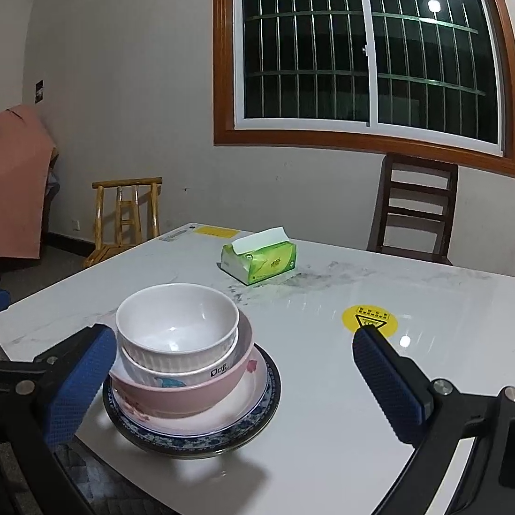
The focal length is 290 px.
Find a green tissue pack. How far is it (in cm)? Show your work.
Pixel: (257, 256)
Edges: (222, 269), (294, 243)
Span in pixels = sqrt((294 - 222)^2 + (269 - 243)^2) = 77 px
Physical span: about 15.9 cm
Depth = focal length * physical span / span in pixels = 290 * 15.9 / 77 = 59.9 cm
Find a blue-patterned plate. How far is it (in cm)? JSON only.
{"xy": [208, 445], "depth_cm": 21.1}
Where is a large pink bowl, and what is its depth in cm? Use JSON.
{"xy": [195, 398], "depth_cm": 21.4}
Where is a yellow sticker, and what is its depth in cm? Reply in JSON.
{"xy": [356, 316], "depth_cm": 44.3}
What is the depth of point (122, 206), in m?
1.503
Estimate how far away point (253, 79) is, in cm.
138.6
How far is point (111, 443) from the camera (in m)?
0.223
